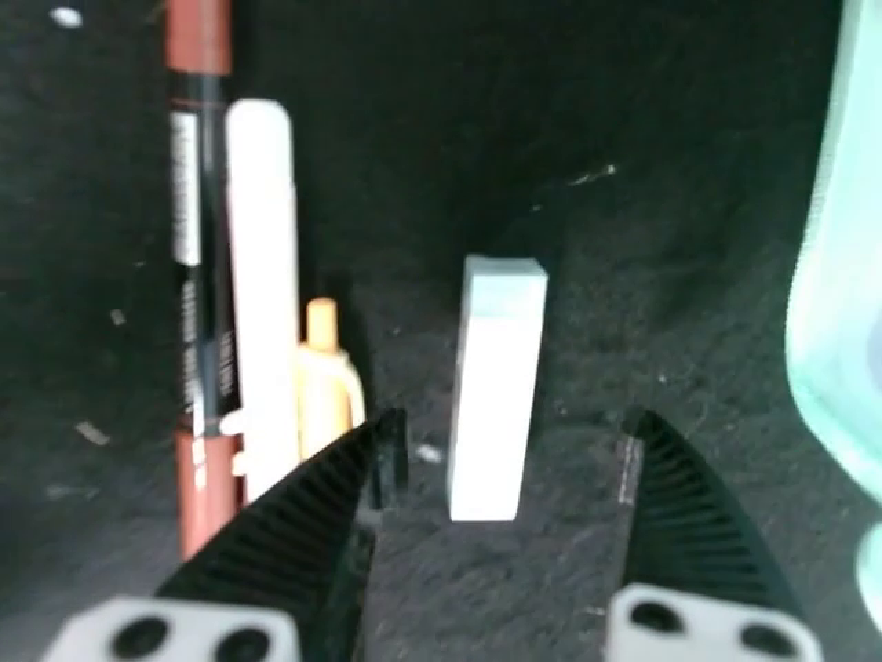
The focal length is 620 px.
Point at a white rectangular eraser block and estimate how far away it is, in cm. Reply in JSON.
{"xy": [494, 386], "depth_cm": 14.7}
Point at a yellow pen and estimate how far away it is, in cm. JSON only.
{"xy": [321, 373], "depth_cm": 14.6}
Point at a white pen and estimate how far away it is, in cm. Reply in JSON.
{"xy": [259, 261], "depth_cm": 13.4}
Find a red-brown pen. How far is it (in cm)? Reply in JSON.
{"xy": [193, 207], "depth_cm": 13.0}
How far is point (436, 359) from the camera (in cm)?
15.4
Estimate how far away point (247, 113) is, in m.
0.13
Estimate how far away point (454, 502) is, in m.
0.16
